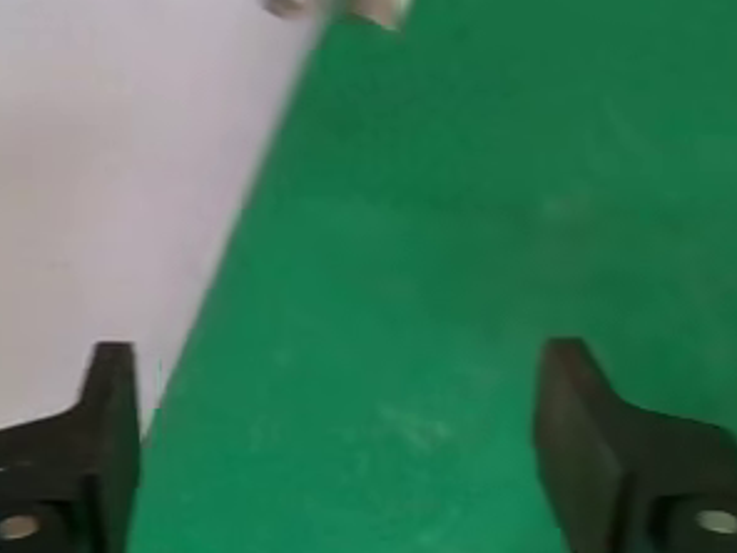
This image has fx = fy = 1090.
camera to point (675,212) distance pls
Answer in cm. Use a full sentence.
Seen from the camera, point (675,212) lies at a depth of 29.8 cm.
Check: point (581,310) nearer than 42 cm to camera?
Yes.
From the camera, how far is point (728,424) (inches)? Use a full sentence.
From the viewpoint of this photo, point (728,424) is 10.4 in away.
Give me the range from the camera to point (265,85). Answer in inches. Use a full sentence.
Point (265,85) appears at a camera distance of 19.7 in.
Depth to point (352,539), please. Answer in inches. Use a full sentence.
From the viewpoint of this photo, point (352,539) is 10.3 in away.
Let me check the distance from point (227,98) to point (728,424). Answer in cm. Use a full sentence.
The distance from point (227,98) to point (728,424) is 30.1 cm.
